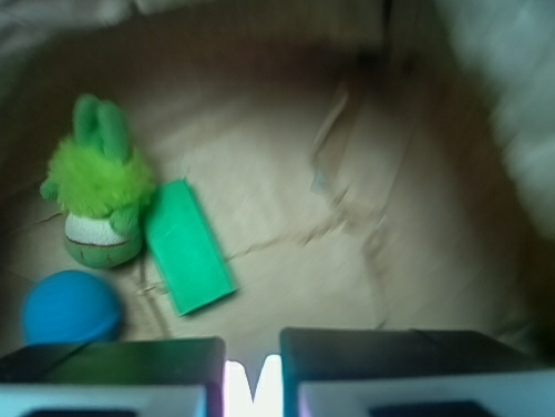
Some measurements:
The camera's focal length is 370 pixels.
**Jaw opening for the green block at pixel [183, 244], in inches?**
Approx. 1.1 in

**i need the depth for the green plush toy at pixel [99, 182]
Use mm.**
Approx. 146 mm

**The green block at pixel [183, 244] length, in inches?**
Approx. 2.3 in

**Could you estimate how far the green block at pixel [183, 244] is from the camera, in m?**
Approx. 0.171 m

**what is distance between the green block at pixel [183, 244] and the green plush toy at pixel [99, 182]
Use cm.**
Approx. 4.7 cm

